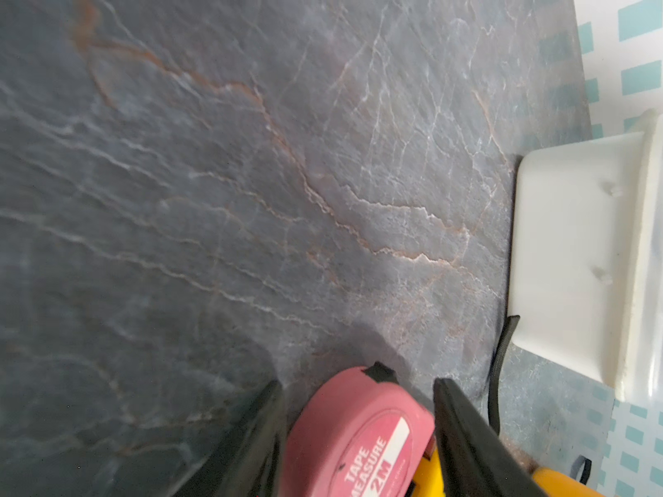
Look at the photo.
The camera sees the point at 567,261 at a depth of 16.3 cm.
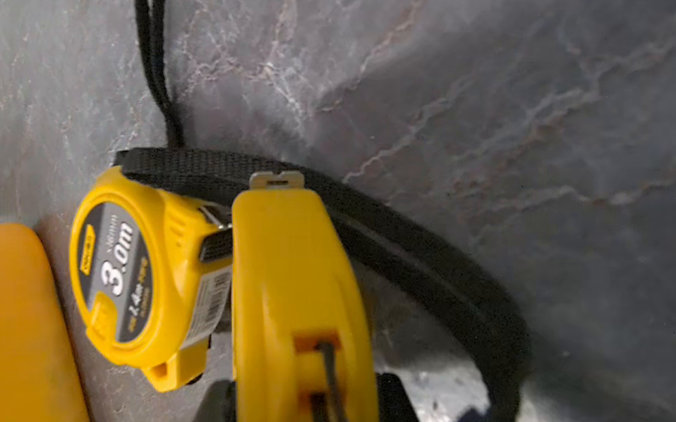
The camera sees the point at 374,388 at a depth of 8.3 cm.
